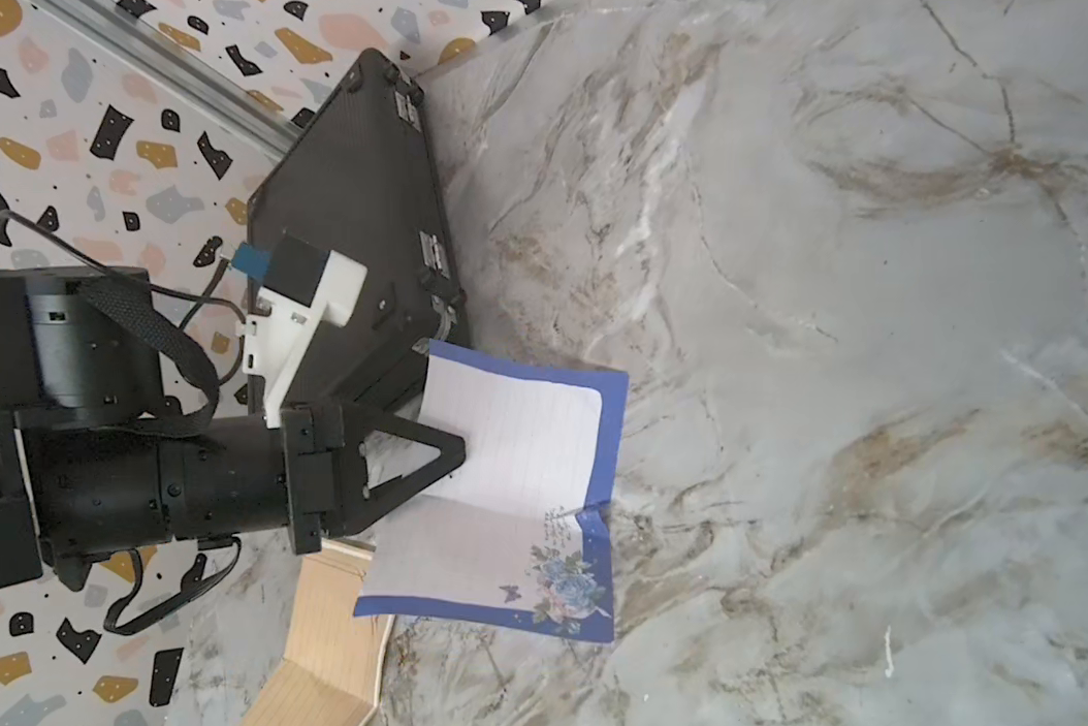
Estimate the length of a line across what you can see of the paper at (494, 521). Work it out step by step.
Real size ≈ 13.3 cm
Opposite edges: (484, 622), (512, 363)
Apparent size = √((512 − 484)² + (622 − 363)²) = 261 px
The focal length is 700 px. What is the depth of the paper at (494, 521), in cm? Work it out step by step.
Depth = focal length × real size ÷ apparent size = 700 × 13.3 ÷ 261 = 35.7 cm
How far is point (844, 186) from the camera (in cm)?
33.4
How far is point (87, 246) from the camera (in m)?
0.696
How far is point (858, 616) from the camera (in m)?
0.282
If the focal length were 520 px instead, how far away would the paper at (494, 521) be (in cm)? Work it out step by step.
Depth = focal length × real size ÷ apparent size = 520 × 13.3 ÷ 261 = 26.5 cm
